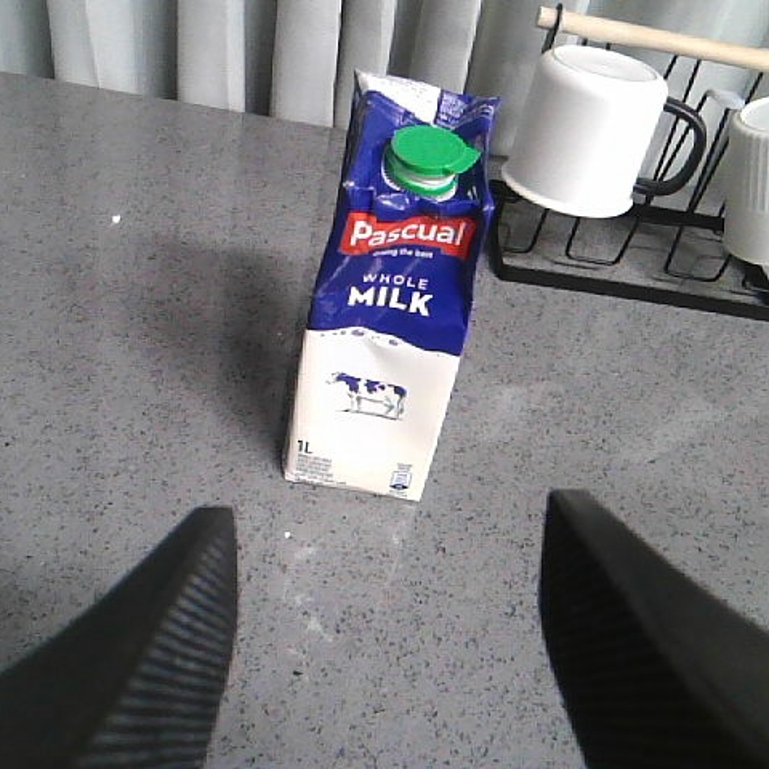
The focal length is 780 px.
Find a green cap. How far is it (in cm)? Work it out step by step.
Pixel: (428, 156)
Edge pixels: (394, 134), (455, 181)
Span in pixels = √((455 − 394)² + (181 − 134)²) = 77 px
True span ≈ 3.2 cm
Depth = focal length × true span ÷ span in pixels = 780 × 3.2 ÷ 77 = 32.4 cm
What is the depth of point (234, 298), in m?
0.524
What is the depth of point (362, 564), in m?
0.391
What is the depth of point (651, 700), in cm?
7.8
